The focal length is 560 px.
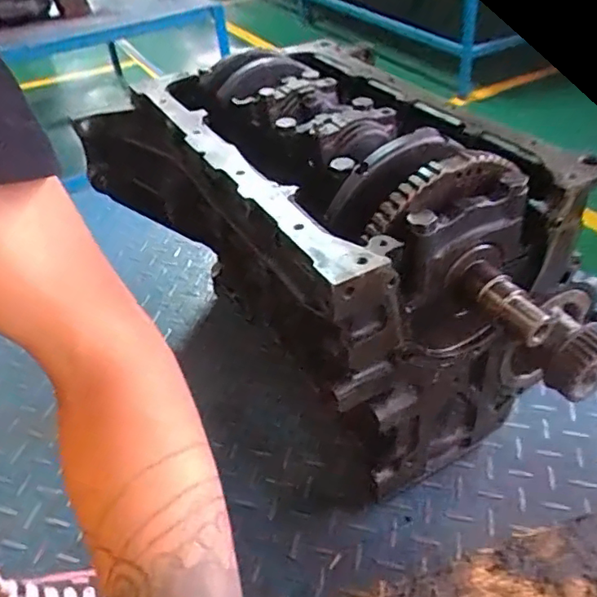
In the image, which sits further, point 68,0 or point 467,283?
point 68,0

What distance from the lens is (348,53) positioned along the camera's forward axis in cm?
69.1

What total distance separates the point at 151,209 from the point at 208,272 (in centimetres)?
14.3

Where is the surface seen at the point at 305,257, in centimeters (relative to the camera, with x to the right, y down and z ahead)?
(0.4, -2.5, 34.4)

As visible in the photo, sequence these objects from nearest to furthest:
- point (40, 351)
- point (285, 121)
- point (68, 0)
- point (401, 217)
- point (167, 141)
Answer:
1. point (40, 351)
2. point (401, 217)
3. point (285, 121)
4. point (167, 141)
5. point (68, 0)

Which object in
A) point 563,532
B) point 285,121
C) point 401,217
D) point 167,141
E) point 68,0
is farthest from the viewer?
point 68,0

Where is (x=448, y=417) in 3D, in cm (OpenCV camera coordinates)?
(13.3, 10.5, 48.8)

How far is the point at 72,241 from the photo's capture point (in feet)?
0.921

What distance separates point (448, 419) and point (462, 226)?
0.656 ft

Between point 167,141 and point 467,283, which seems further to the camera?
point 167,141

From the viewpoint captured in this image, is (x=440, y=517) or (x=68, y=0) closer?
(x=440, y=517)

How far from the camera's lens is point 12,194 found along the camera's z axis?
0.230 m

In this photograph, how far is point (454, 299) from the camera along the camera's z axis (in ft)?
1.264

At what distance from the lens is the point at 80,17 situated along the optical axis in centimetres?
229.7

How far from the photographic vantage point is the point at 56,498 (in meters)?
0.538

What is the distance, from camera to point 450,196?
1.186 ft

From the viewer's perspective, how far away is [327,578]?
466 mm

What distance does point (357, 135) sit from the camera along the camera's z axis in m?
0.452

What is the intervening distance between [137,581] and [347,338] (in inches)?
7.18

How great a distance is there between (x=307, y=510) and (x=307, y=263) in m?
0.274

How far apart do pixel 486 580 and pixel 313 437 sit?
0.833ft

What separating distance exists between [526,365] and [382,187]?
8.70 inches

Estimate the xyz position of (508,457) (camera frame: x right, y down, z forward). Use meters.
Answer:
(0.206, 0.156, 0.541)
